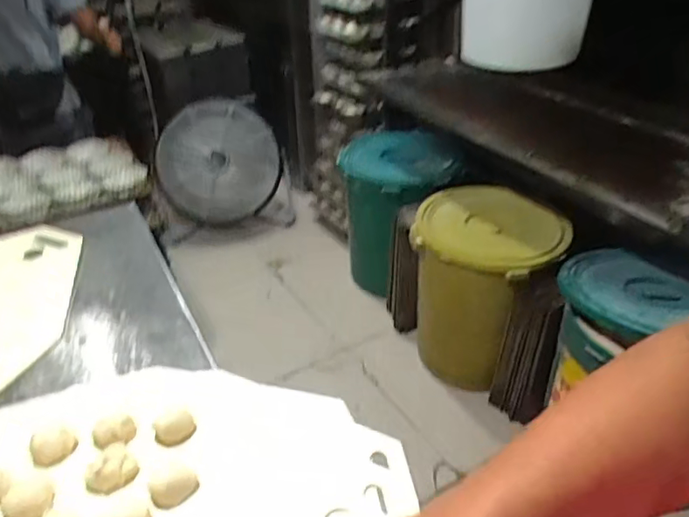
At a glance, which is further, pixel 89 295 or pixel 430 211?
pixel 430 211

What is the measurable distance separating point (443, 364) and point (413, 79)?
960mm

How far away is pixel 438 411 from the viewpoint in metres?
1.657

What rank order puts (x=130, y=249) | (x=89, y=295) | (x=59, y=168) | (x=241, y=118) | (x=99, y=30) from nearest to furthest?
1. (x=89, y=295)
2. (x=130, y=249)
3. (x=59, y=168)
4. (x=99, y=30)
5. (x=241, y=118)

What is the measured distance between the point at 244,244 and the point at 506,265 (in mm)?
1255

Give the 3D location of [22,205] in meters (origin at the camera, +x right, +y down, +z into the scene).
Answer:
(-0.716, -0.117, 1.206)

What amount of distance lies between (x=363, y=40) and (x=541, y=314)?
1.312m

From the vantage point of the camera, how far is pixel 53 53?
6.476 ft

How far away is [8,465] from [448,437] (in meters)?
1.276

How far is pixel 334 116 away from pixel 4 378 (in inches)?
70.37

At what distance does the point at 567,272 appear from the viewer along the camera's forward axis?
1.317m

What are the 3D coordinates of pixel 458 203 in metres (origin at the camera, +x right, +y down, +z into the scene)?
(0.358, -0.171, 1.698)

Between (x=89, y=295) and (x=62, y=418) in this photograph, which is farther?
(x=89, y=295)

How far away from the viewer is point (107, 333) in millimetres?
808

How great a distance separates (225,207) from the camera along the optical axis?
2708mm

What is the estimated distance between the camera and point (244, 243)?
2.336m

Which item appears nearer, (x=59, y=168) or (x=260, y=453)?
(x=260, y=453)

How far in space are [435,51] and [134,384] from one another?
2376 millimetres

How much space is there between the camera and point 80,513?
54.7cm

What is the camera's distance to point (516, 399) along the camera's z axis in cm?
158.2

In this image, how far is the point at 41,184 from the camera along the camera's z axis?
124.0cm

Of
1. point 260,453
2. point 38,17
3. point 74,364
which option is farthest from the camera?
point 38,17

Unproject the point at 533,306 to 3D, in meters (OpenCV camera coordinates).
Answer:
(0.490, 0.123, 1.406)
